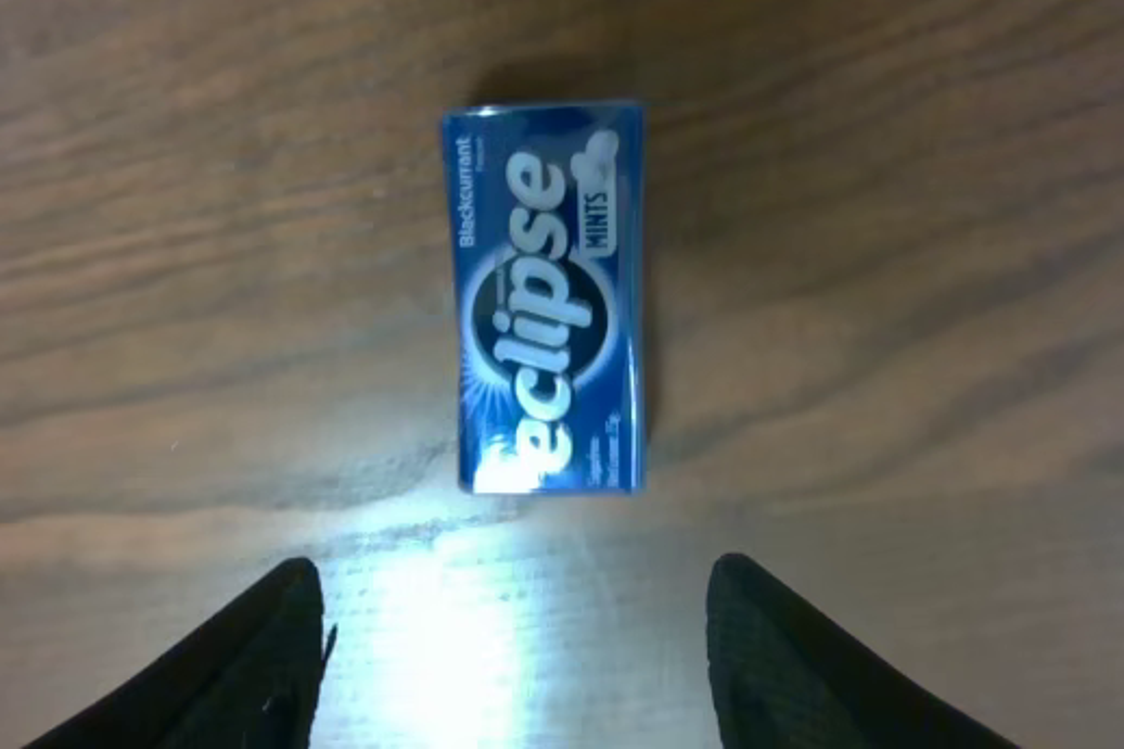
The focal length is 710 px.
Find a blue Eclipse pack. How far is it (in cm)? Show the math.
Location: (543, 161)
Endpoints: (543, 105), (543, 491)
Apparent size = 491 - 105 = 386 px
True size ≈ 7.5 cm
Depth = focal length × true size / apparent size = 710 × 7.5 / 386 = 13.8 cm
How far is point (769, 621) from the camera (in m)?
0.073
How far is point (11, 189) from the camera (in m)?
0.172
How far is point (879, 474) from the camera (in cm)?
15.8
